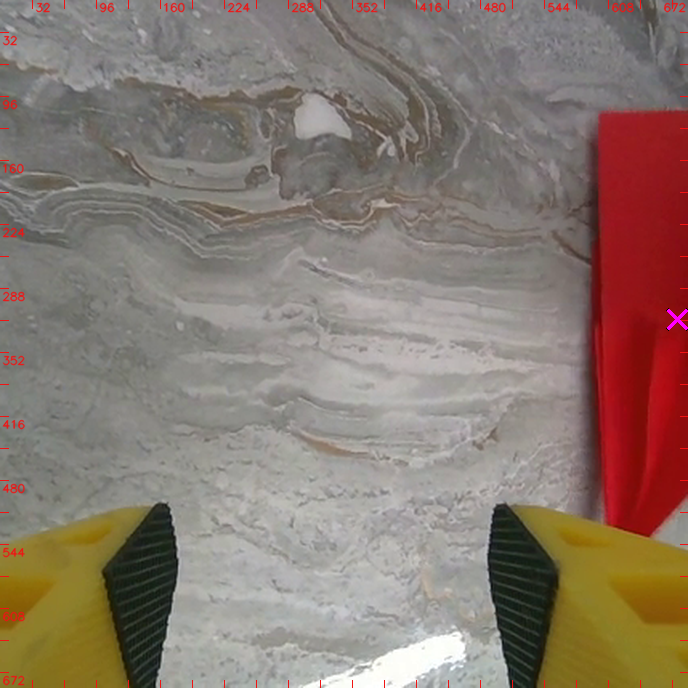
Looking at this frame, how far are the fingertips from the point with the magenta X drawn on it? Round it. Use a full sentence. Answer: Straight-line range from the fingertips to the point with the magenta X drawn on it: 21 cm.
